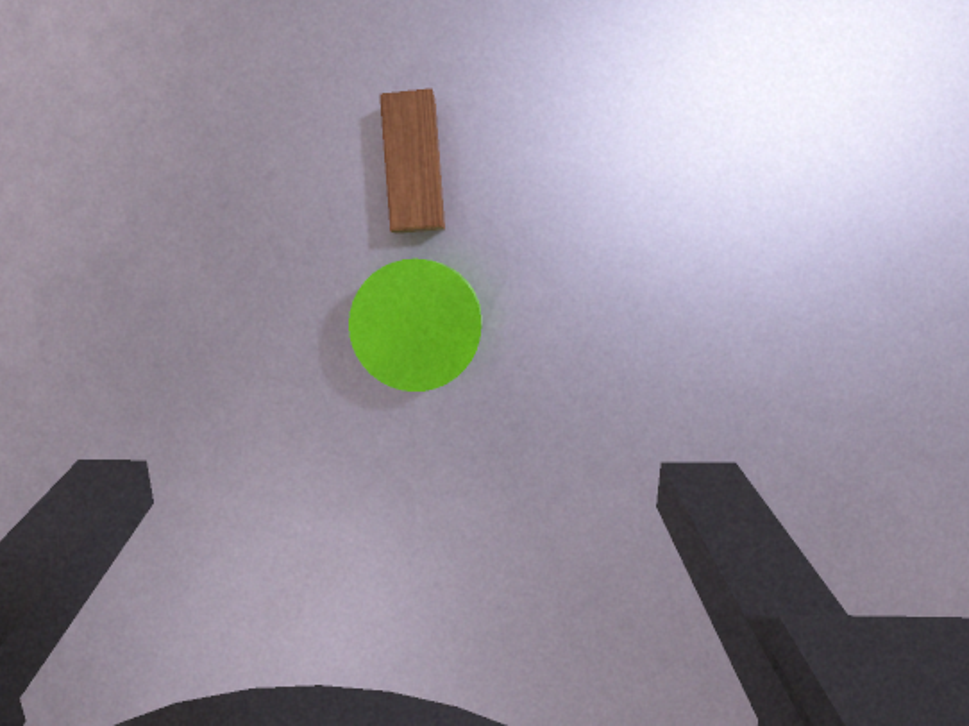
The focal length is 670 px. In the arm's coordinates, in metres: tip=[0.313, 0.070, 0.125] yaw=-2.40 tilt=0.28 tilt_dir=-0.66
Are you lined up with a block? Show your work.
Block: at (412, 161)
Going straight down, the gripper lands at: (444, 367)
Error right in the image: about -0.014 m
Error up in the image: about 0.086 m
Image right, in the arm's axes = (cos(yaw), sin(yaw)) = (cos(-2.40), sin(-2.40)) = (-0.737, -0.675)
Image up, in the arm's axes = (-sin(yaw), cos(yaw)) = (0.675, -0.737)
Move = error right * image right + error up * image up = -0.014 * (-0.737, -0.675) + 0.086 * (0.675, -0.737) = (0.068, -0.054) m
Goal = tip + move = (0.313, 0.070) + (0.068, -0.054) = (0.381, 0.016) m
Length of the move = sqrt(0.068^2 + (-0.054)^2) = 0.087 m
Lined up (within 0.02 m)? 0.087 >= 0.02, so no
